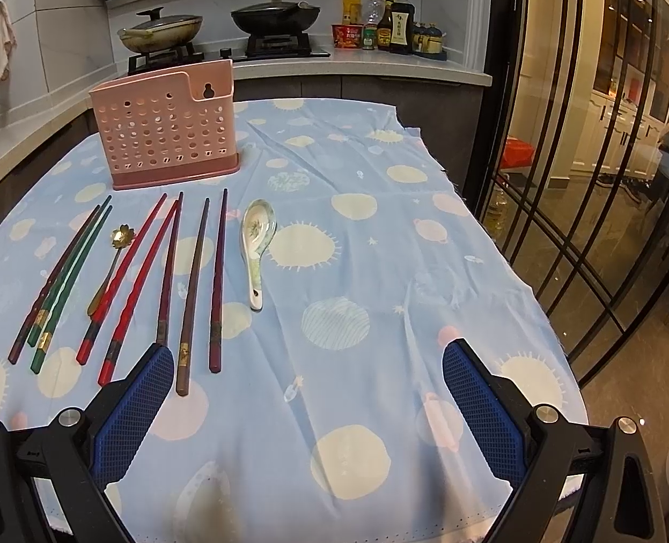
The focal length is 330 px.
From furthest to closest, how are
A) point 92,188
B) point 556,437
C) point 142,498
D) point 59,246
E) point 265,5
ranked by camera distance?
1. point 265,5
2. point 92,188
3. point 59,246
4. point 142,498
5. point 556,437

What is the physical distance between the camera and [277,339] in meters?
0.229

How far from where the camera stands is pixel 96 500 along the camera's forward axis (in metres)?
0.039

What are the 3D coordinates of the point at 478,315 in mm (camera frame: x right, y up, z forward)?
(117, -37, 252)

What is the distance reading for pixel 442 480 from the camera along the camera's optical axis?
0.159 metres

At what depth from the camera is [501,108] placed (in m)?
0.954

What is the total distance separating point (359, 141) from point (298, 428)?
17.23 inches

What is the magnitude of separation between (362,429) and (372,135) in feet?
1.531

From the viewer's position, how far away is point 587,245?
2.321 feet

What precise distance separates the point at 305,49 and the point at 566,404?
1.172 meters

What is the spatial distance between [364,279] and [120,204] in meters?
0.311

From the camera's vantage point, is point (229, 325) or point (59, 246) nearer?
point (229, 325)

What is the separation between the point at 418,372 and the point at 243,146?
1.362 feet

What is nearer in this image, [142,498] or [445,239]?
[142,498]

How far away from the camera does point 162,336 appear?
0.712ft

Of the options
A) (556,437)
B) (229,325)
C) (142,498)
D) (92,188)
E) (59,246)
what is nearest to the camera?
(556,437)

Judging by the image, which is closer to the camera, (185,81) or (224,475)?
(224,475)

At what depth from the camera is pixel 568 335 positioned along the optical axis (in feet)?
2.719

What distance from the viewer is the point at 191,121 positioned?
344mm

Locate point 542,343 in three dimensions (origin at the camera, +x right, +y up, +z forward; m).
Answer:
(0.173, -0.061, 0.232)

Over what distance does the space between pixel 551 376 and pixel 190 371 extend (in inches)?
10.47

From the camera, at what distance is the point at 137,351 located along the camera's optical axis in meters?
0.208

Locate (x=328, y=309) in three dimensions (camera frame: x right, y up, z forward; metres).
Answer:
(-0.005, -0.028, 0.251)
